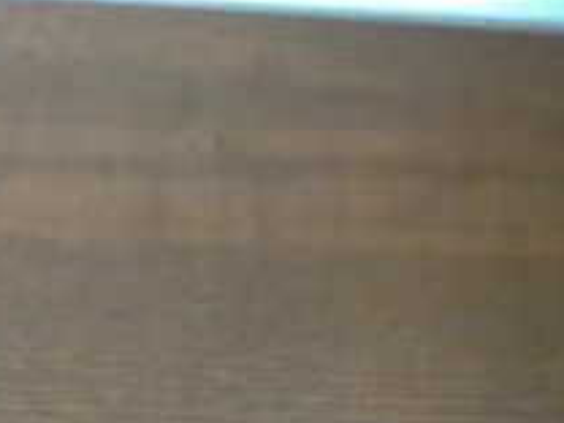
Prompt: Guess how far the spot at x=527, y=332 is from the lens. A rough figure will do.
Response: It's 51 cm away.

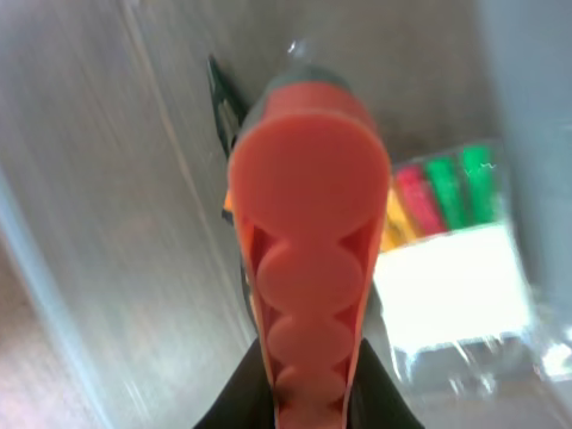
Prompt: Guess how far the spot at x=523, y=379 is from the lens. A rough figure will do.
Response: It's 21 cm away.

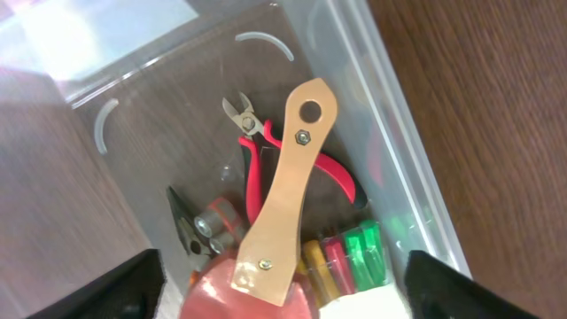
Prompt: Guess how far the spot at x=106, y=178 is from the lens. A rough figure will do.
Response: It's 21 cm away.

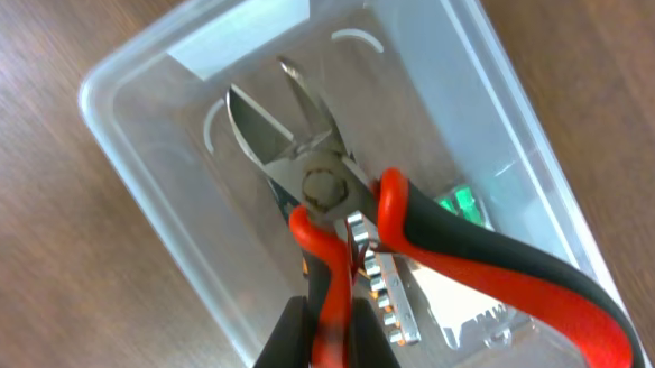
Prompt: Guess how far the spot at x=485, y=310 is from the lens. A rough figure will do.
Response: It's 27 cm away.

